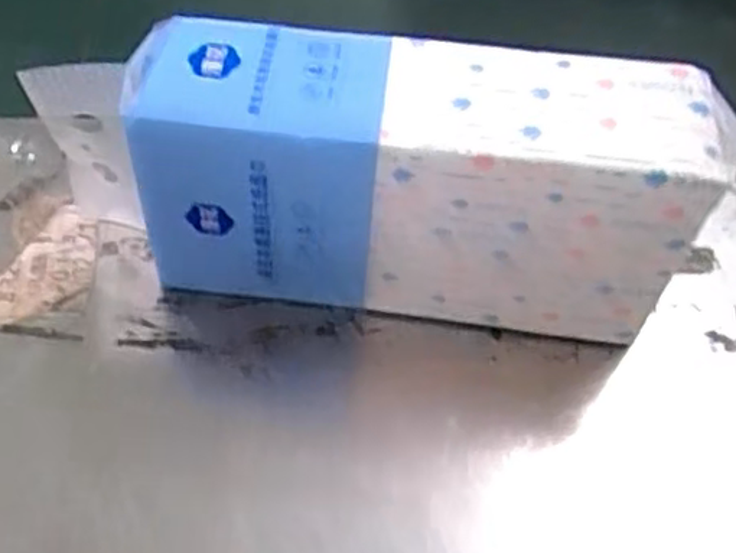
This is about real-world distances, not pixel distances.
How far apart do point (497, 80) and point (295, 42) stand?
0.117 m

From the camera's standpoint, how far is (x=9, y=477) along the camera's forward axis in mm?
514

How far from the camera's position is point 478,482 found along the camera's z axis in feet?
1.749

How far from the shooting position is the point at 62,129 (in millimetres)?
550

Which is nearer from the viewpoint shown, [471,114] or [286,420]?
[471,114]

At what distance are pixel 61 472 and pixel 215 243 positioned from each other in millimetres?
165

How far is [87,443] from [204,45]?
247 millimetres

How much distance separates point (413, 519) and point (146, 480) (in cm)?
15.9

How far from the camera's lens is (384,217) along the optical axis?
0.518 meters

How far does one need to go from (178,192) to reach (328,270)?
0.109m

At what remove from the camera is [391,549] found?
19.95 inches

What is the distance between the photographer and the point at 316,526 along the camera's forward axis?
51.5 cm

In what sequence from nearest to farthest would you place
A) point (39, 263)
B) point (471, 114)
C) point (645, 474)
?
point (471, 114) < point (645, 474) < point (39, 263)

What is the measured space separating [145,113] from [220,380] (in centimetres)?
18.2

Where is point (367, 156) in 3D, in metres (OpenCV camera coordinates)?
(-0.001, -0.065, 0.479)

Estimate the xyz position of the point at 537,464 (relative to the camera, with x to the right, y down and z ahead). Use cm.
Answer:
(10.1, 11.3, 54.1)

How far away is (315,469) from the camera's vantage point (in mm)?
537

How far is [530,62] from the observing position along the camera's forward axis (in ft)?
1.693

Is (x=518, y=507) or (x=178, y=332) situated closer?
(x=518, y=507)

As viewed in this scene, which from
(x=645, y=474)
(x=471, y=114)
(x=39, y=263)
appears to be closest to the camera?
(x=471, y=114)

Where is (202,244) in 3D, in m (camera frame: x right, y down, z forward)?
(-0.104, -0.020, 0.555)

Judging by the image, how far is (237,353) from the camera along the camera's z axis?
1.896ft

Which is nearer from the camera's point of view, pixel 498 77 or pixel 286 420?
pixel 498 77
